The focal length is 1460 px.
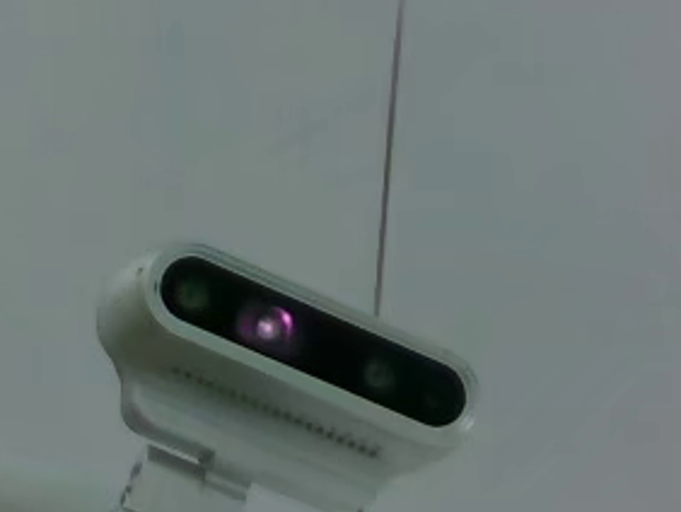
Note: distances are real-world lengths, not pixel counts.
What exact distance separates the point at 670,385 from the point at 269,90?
9.62 inches

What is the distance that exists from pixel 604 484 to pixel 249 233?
0.717 feet

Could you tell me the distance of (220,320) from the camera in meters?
0.335

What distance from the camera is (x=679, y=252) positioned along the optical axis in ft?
2.381

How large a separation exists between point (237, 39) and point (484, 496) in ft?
0.850

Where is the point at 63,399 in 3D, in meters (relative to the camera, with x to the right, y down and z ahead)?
(-0.139, 0.072, 0.725)

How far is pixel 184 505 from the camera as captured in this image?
13.91 inches

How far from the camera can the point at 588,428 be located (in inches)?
29.15

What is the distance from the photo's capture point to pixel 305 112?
70.5 cm

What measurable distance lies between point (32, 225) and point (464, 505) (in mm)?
259

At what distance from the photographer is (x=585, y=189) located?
2.354ft

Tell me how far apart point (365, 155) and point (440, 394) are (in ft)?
1.211

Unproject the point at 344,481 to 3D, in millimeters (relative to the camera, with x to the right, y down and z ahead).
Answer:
(1, 55, 355)

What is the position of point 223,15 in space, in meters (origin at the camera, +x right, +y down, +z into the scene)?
(-0.056, -0.114, 0.696)

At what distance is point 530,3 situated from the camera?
0.701 metres

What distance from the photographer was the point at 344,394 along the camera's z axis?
0.342 meters

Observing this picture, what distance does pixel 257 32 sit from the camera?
27.49 inches

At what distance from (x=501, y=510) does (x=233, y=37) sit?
272mm
